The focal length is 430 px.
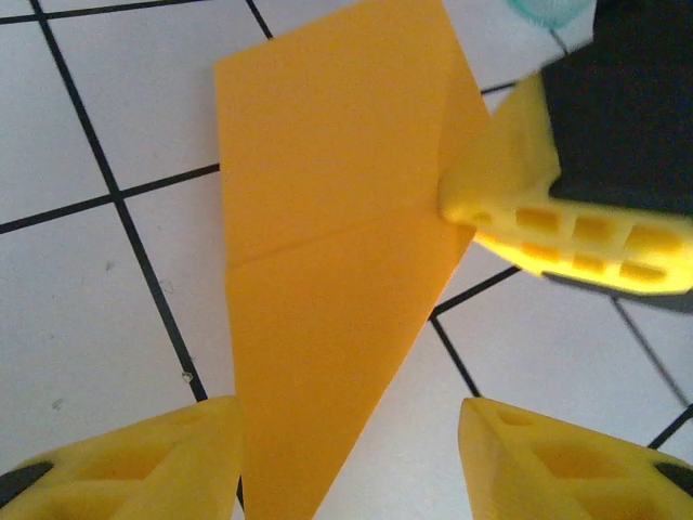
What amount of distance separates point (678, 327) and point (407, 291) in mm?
196

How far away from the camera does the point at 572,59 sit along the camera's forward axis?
9.7 cm

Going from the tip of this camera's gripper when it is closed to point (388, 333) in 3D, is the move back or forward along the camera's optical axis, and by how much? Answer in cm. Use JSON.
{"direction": "forward", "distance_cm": 2.2}

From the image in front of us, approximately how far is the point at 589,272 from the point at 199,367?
13.2 cm

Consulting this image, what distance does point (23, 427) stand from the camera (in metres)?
0.14

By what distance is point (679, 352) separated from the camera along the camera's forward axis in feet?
0.72

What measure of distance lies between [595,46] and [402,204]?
0.06 m

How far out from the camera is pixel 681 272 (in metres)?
0.10

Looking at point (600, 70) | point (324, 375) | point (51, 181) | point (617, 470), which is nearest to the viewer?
point (617, 470)

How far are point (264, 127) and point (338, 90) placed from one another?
0.03m

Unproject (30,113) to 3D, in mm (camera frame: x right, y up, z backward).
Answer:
(-131, 62, -177)

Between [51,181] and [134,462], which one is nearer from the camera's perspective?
[134,462]

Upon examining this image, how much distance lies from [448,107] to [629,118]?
63mm

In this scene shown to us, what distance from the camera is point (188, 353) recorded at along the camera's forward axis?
158 mm

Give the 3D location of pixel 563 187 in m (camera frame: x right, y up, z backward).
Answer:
(0.045, 0.015, -0.088)

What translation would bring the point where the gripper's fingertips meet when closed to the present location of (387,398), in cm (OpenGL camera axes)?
(1.6, -2.0, -7.8)

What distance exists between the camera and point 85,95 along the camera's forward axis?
0.611ft

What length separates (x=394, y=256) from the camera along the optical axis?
12.3 cm

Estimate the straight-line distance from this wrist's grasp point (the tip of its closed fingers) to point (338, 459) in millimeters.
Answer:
24

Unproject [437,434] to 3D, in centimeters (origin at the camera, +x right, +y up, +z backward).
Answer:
(3.8, -6.9, -17.1)

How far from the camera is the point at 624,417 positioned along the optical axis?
19.7 centimetres

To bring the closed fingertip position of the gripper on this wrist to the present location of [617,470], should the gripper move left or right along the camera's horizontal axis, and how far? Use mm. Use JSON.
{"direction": "right", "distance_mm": 40}

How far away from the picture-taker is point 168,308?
162 mm

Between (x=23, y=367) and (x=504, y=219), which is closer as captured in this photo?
(x=504, y=219)

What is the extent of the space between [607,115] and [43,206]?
18.8 centimetres

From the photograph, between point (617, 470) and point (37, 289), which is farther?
point (37, 289)

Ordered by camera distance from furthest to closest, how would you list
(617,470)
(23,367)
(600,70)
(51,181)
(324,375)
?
(51,181), (23,367), (324,375), (600,70), (617,470)
